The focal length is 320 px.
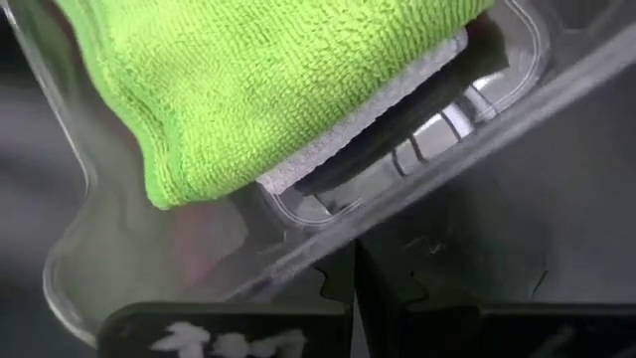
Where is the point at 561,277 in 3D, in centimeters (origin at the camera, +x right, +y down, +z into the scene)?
(10.1, 4.0, 13.3)

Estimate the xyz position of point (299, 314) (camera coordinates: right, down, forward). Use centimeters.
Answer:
(-0.2, 1.4, 3.4)

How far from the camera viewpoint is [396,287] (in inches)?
2.51

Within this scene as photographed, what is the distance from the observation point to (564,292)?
0.435 feet

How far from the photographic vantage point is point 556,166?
5.26 inches

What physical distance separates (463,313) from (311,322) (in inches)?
0.75

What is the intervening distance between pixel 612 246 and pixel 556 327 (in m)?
0.130

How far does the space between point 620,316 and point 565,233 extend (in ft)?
0.397

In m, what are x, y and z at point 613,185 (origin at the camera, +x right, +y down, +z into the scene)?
(0.118, 0.002, 0.128)

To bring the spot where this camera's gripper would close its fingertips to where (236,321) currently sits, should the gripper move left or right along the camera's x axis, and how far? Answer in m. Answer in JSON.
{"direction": "left", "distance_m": 0.020}

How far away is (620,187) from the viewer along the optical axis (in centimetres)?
12.7

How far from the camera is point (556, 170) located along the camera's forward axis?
0.439 feet

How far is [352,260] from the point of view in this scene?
7.6cm

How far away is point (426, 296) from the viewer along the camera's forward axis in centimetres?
5.9

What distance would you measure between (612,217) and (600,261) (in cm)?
1.8

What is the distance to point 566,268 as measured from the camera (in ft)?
0.435

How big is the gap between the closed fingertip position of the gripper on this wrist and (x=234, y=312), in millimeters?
78

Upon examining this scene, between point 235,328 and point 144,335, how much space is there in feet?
0.033

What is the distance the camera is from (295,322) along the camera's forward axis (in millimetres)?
35

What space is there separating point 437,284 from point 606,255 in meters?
0.111

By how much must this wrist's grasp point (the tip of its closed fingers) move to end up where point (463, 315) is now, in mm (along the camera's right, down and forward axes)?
(7, -2, -70)
